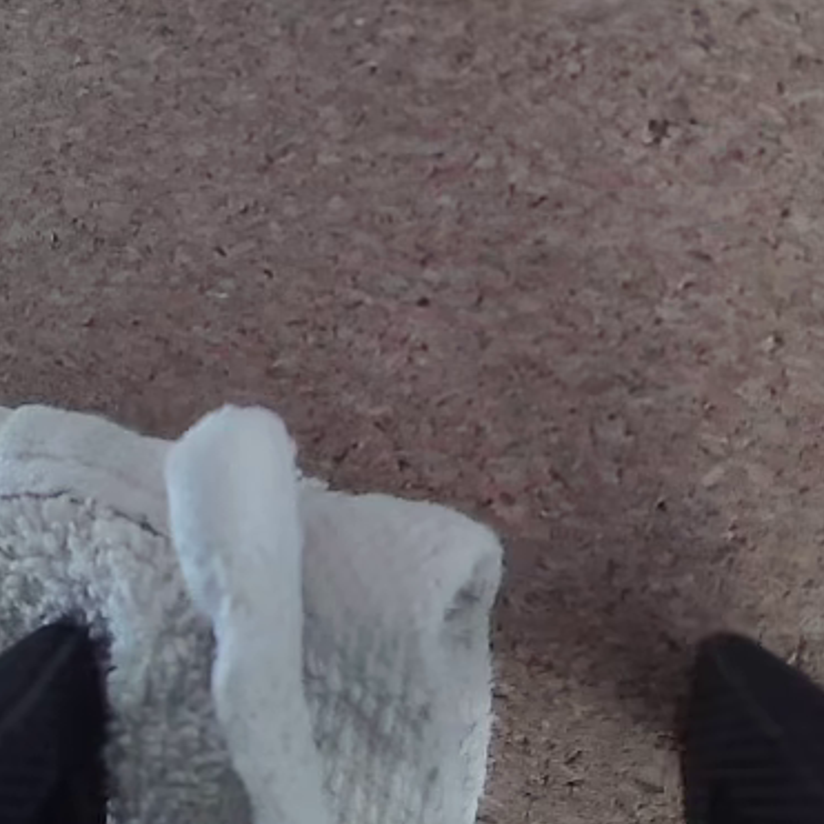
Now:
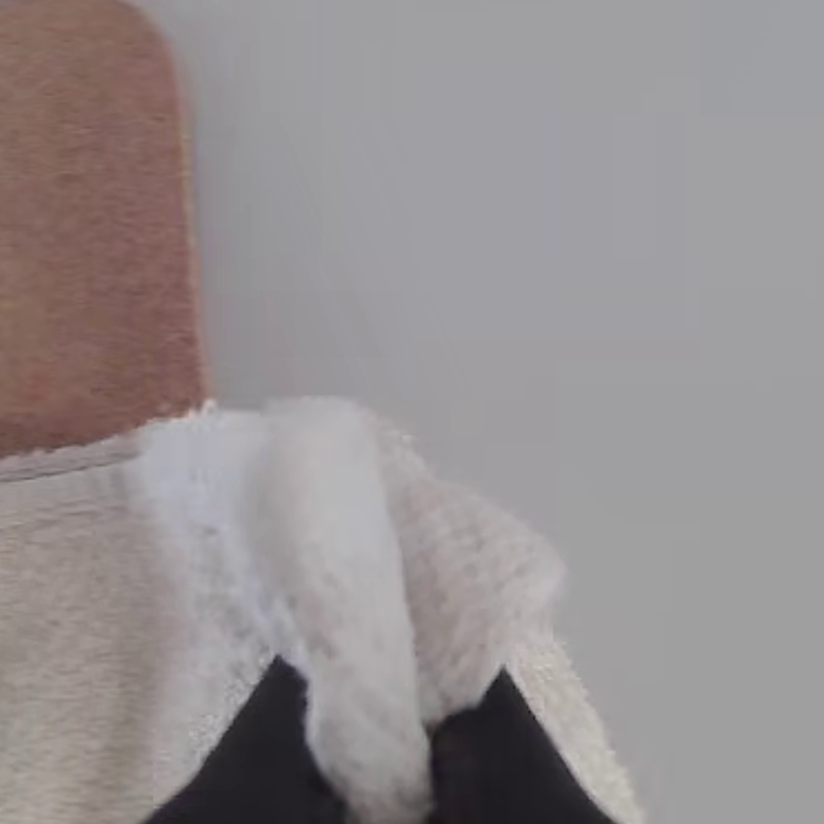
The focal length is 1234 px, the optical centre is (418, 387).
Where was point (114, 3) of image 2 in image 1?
out of view
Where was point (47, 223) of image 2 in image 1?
out of view
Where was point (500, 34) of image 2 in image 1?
out of view
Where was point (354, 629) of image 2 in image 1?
moved
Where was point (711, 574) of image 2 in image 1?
out of view
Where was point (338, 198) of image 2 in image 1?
out of view
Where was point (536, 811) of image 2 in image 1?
on the gripper
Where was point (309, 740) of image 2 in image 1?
on the gripper
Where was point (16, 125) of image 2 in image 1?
out of view
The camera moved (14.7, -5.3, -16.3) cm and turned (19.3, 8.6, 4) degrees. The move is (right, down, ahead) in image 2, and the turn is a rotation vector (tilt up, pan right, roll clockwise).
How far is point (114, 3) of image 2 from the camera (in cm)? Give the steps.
Same point in image 1: out of view, so can't triangulate
Depth ≈ 26.8 cm
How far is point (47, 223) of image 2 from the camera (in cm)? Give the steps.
Same point in image 1: out of view, so can't triangulate
Depth ≈ 26.2 cm
